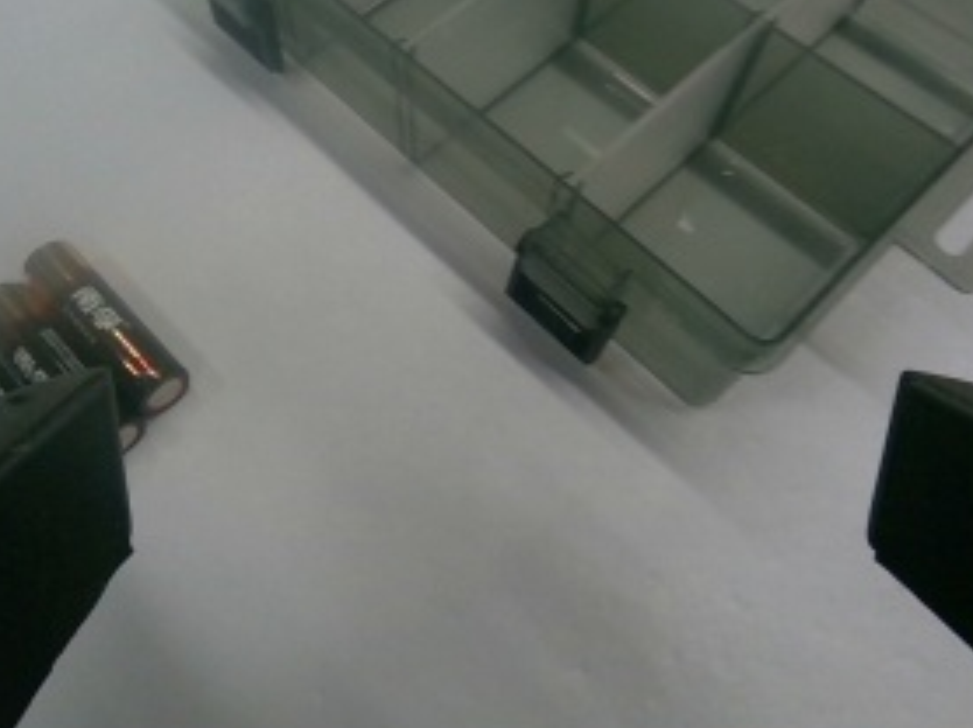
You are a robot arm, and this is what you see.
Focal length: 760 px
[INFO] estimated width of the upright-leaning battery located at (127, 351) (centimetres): 1.4
